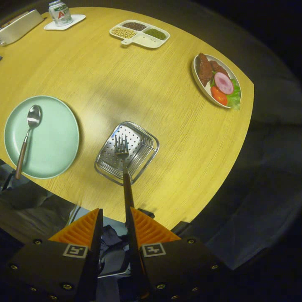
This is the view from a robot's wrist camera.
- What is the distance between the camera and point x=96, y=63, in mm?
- 253 mm
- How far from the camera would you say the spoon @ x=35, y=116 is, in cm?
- 21.9 cm
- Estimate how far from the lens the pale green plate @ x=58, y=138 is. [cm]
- 25.1 cm
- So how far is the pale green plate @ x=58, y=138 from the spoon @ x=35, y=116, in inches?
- 3.5 in
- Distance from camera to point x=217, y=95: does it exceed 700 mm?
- no
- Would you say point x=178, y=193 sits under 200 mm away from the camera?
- no
